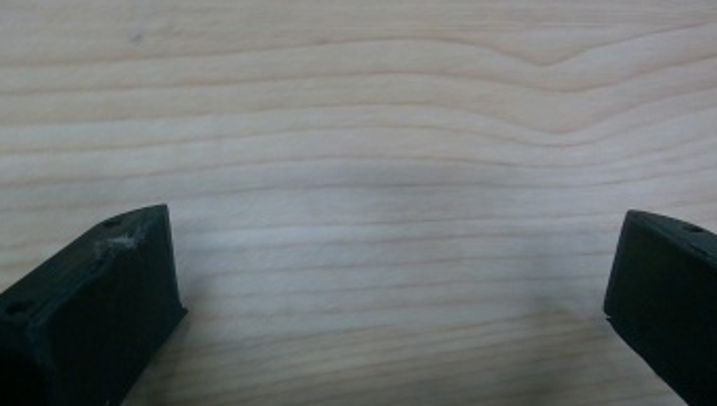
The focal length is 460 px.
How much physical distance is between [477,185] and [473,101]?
2.7 cm

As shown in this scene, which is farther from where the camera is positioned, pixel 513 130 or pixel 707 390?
pixel 513 130

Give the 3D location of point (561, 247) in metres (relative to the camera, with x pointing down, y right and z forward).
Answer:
(0.011, 0.049, 0.111)

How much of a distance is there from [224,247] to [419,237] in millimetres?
47

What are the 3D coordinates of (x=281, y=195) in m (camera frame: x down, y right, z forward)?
(-0.002, -0.019, 0.114)

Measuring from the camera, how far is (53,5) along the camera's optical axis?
0.462 ft

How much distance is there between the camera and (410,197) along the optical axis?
0.115 m

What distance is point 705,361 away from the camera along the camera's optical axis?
67mm

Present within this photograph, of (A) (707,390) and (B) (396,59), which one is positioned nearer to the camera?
(A) (707,390)

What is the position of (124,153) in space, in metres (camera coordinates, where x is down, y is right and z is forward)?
(-0.013, -0.061, 0.117)

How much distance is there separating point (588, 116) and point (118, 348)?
12.8 cm

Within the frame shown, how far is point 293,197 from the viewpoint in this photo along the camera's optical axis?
0.114 metres

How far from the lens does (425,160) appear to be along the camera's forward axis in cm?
12.1

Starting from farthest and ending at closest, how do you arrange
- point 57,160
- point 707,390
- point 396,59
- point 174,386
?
point 396,59
point 57,160
point 174,386
point 707,390

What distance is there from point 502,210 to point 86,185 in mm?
105

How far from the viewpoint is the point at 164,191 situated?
0.371 ft

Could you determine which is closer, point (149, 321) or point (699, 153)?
point (149, 321)

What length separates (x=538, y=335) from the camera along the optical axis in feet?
0.329

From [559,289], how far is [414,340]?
1.42 inches

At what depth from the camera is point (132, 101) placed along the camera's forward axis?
0.125 metres

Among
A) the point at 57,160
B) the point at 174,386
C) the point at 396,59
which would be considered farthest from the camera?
the point at 396,59

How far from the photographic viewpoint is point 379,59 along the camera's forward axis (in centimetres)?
13.6

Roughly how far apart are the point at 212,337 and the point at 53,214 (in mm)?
52
